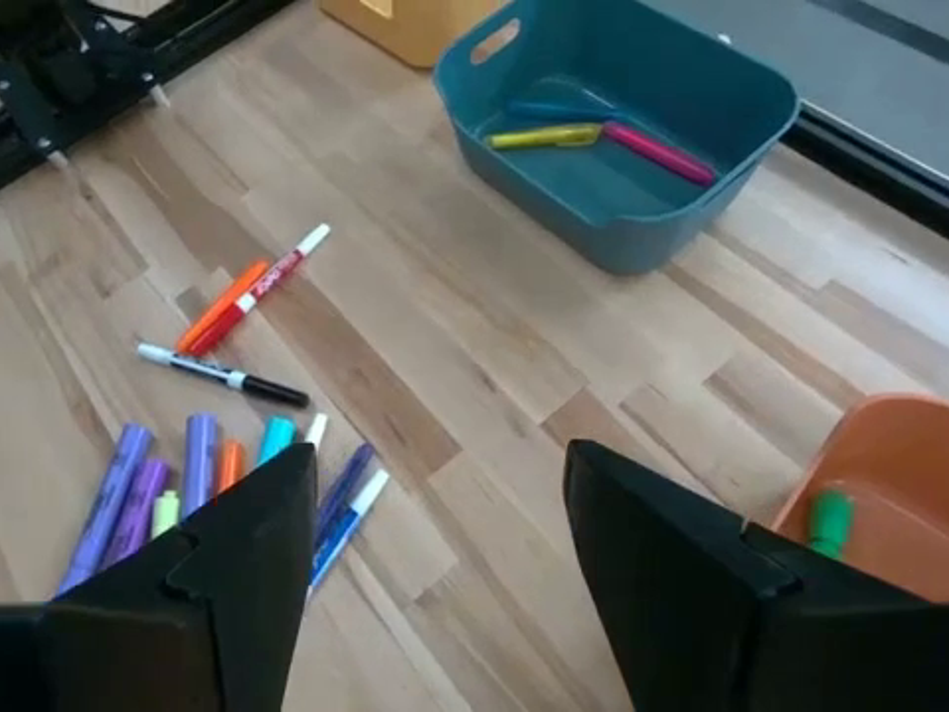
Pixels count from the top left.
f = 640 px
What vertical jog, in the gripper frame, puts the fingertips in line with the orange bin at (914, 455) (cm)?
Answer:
9.9 centimeters down
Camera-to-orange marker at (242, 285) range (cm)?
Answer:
46.6 centimeters
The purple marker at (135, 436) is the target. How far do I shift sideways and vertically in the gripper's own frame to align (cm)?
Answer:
17.7 centimeters left, 14.0 centimeters down
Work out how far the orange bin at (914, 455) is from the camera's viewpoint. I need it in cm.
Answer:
31.2 centimeters
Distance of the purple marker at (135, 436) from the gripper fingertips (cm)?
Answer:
35.8 centimeters
